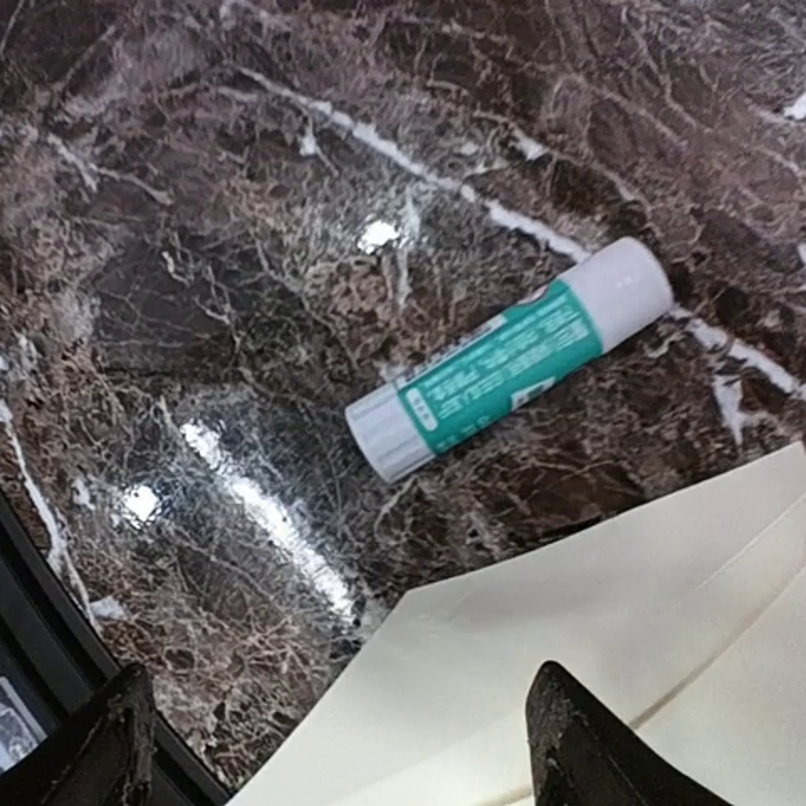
Distance (the teal-and-white glue stick seen at (x=601, y=301), the envelope seen at (x=717, y=613)): 0.096 m
the teal-and-white glue stick seen at (x=601, y=301) grip opening: 0.022 m
